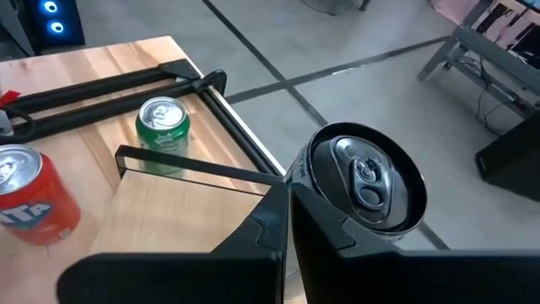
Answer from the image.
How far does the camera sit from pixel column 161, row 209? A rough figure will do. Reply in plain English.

From the viewpoint of this photo, pixel column 161, row 209 is 239 mm away.

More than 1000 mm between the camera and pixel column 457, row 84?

yes

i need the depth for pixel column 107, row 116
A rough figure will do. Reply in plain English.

The picture puts pixel column 107, row 116 at a depth of 449 mm.

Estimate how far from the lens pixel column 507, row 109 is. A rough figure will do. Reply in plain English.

The camera sees pixel column 507, row 109 at a depth of 2485 mm.

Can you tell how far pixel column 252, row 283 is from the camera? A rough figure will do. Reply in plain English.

Along the camera's viewing axis, pixel column 252, row 283 is 37 mm out.

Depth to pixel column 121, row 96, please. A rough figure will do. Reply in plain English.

The scene depth at pixel column 121, row 96 is 478 mm.

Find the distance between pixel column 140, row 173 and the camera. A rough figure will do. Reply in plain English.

From the look of it, pixel column 140, row 173 is 254 mm from the camera.

